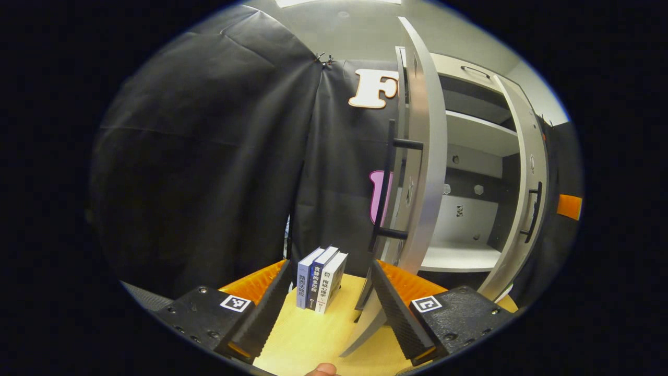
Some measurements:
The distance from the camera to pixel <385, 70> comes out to 63.2 centimetres.
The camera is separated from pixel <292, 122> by 63.1 centimetres.
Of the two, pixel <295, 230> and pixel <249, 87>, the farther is pixel <295, 230>.
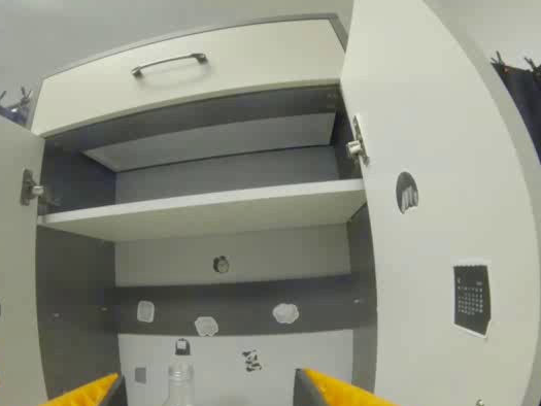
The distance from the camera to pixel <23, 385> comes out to 29.2 centimetres.
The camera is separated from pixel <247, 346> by 63.1 centimetres.
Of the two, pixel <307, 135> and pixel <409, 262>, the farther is pixel <307, 135>.
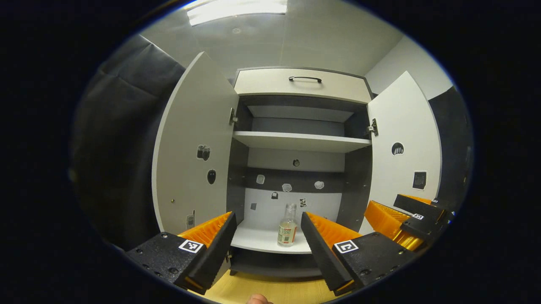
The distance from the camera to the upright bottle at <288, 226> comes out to 40.7 centimetres.
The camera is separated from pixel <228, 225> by 11.7 centimetres.
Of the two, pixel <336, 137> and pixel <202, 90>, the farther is pixel <336, 137>.
